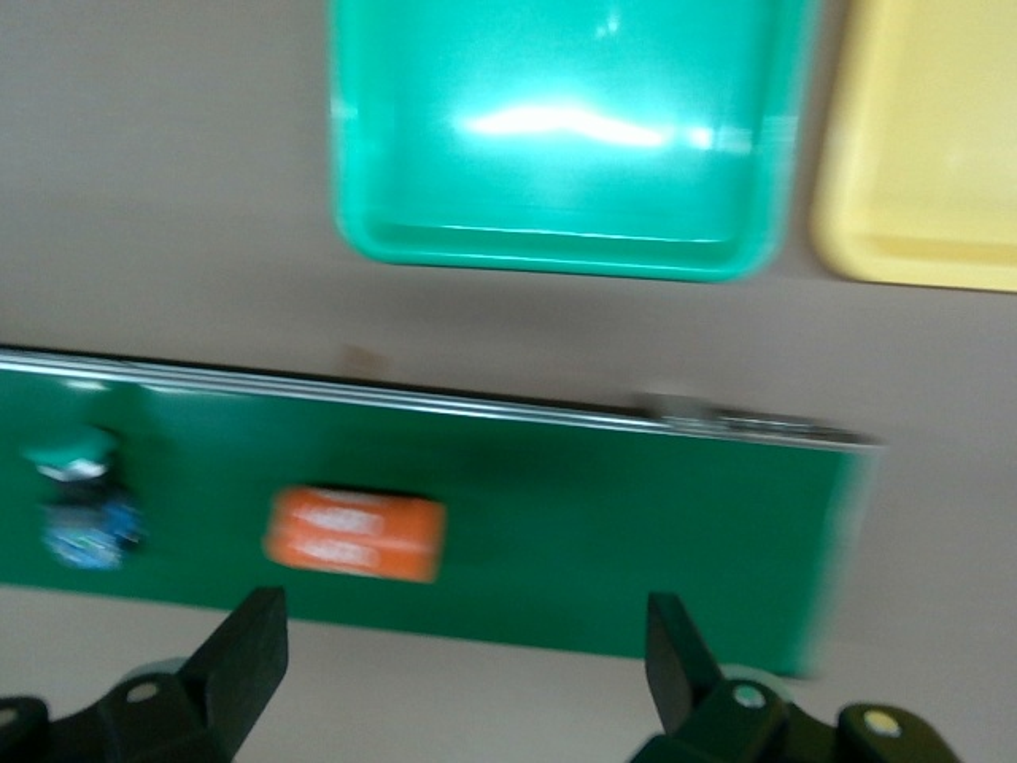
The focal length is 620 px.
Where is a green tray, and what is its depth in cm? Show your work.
Location: (566, 135)
Edge pixels: (334, 140), (795, 140)
Size in the image = 795 - 334 = 461 px
True size ≈ 26.5 cm
Depth = focal length * true size / size in the image = 620 * 26.5 / 461 = 35.6 cm
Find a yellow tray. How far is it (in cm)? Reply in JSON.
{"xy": [916, 194], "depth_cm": 35.8}
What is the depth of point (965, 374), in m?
0.384
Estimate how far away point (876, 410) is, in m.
0.394
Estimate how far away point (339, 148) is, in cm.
35.1
